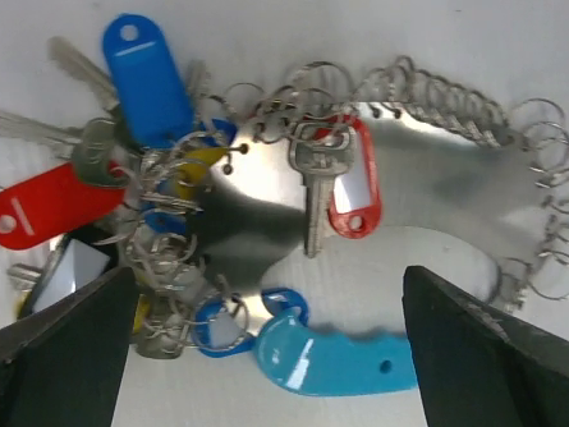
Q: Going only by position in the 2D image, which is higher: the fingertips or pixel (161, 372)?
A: The fingertips
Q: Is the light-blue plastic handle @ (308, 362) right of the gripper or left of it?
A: Right
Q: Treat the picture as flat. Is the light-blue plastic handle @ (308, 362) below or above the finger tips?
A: Below
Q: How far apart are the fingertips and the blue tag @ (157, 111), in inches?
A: About 2.8 in
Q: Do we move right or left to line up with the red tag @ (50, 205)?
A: Left
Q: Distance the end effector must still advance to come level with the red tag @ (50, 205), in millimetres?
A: About 32 mm
